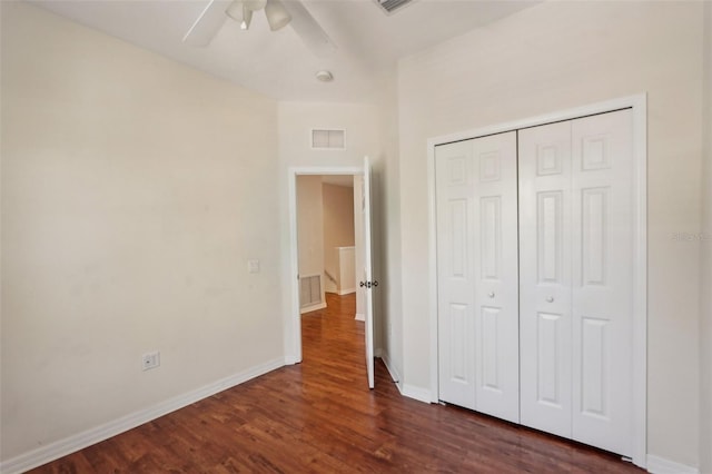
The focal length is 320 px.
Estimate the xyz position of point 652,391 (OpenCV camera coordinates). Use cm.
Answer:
(163, 85, 175)

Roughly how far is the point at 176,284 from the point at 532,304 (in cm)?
268

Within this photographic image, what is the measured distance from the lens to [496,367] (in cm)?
226

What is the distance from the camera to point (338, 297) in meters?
6.55

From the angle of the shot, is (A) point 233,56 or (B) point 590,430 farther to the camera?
(A) point 233,56

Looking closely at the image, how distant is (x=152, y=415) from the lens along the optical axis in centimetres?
242

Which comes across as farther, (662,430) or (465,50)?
(465,50)

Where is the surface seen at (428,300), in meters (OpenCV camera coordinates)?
(0.58, 0.51, 2.54)

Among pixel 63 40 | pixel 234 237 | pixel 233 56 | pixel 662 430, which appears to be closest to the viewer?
pixel 662 430

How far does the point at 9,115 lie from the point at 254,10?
1.59 meters

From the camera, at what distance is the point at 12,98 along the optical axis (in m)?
1.87

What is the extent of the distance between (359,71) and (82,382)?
311 cm

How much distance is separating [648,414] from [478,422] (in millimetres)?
953

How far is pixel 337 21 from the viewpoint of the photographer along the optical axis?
2.14 metres

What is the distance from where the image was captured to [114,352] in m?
2.25

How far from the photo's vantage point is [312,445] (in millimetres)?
2045

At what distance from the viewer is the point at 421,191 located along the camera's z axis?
2543 mm

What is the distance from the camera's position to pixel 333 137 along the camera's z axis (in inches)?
136

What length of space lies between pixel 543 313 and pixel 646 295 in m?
0.53

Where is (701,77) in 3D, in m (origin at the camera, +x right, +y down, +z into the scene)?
(1.74, -0.81, 1.61)

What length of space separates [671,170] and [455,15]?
1.56 meters

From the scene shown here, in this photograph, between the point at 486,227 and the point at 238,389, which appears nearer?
the point at 486,227

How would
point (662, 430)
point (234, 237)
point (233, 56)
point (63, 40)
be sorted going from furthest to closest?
point (234, 237) → point (233, 56) → point (63, 40) → point (662, 430)
